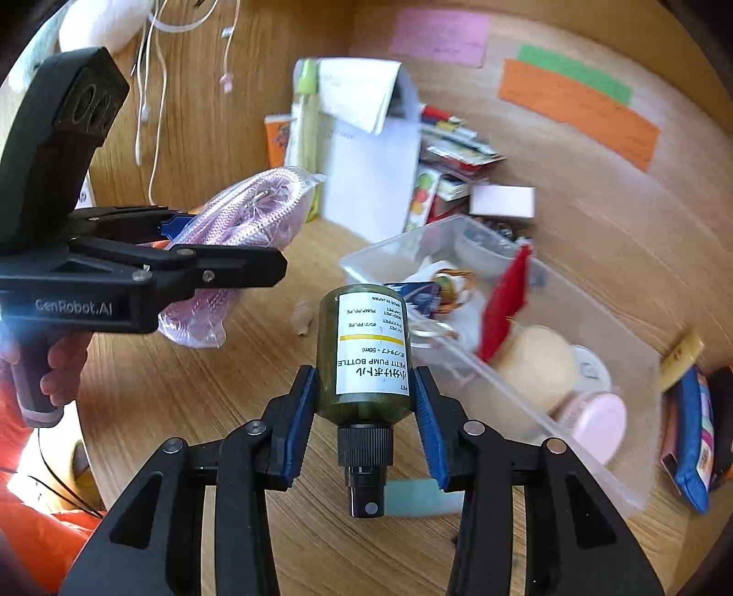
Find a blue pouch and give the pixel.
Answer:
(692, 441)

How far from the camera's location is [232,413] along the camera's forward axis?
172 mm

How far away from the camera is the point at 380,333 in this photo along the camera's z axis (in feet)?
0.32

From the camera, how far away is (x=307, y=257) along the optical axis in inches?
12.28

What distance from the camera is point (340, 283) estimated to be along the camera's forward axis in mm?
285

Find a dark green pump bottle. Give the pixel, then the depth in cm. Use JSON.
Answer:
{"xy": [369, 358], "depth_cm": 9.3}

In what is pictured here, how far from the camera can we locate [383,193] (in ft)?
0.99

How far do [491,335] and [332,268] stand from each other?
0.19 metres

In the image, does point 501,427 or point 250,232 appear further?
point 501,427

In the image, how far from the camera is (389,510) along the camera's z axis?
13.2 centimetres

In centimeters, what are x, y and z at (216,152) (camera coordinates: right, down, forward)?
(-19.4, -20.4, 30.3)

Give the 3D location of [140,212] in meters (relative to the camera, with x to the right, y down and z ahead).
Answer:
(-0.128, -0.054, 0.121)

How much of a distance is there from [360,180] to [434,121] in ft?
0.40

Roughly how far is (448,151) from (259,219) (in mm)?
208

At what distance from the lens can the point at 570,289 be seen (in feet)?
0.69

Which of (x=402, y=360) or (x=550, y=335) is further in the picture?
(x=550, y=335)

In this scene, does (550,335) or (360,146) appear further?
(360,146)

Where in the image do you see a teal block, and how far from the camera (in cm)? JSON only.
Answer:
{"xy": [422, 500], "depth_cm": 13.4}

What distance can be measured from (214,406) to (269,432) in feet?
0.43

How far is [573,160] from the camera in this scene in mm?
233
